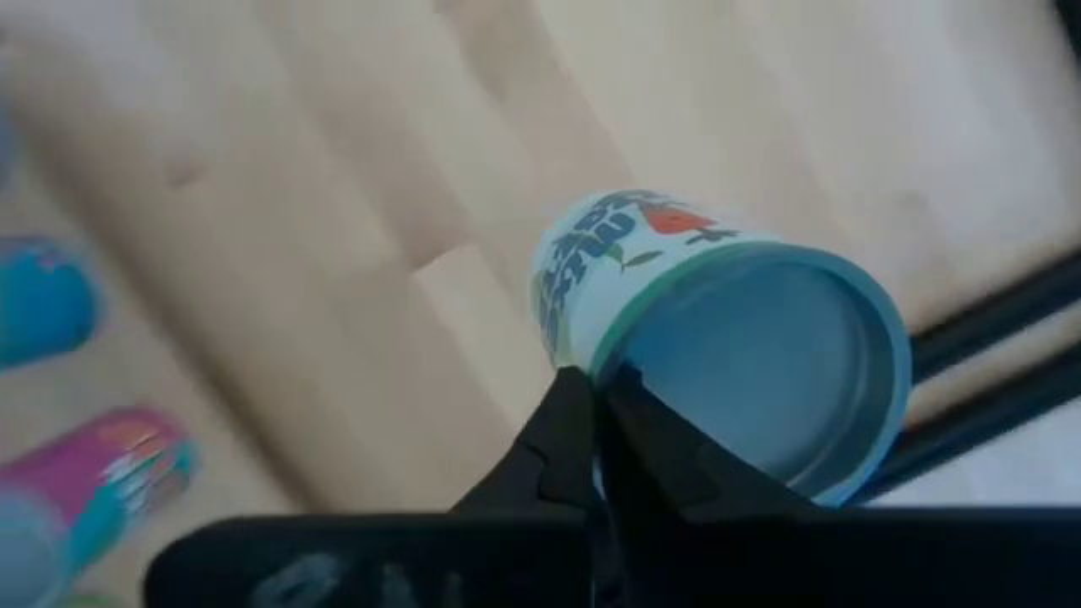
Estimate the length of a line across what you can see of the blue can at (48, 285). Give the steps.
True size ≈ 6.1 cm
Endpoints: (48, 240), (48, 355)
Size in pixels = 355 − 240 = 115 px
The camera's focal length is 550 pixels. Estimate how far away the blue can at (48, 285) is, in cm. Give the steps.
Depth = focal length × true size ÷ size in pixels = 550 × 6.1 ÷ 115 = 29.2 cm
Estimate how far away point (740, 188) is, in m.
0.317
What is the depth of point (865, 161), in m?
0.313
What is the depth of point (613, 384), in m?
0.095
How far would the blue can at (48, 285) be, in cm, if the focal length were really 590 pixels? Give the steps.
Depth = focal length × true size ÷ size in pixels = 590 × 6.1 ÷ 115 = 31.3 cm
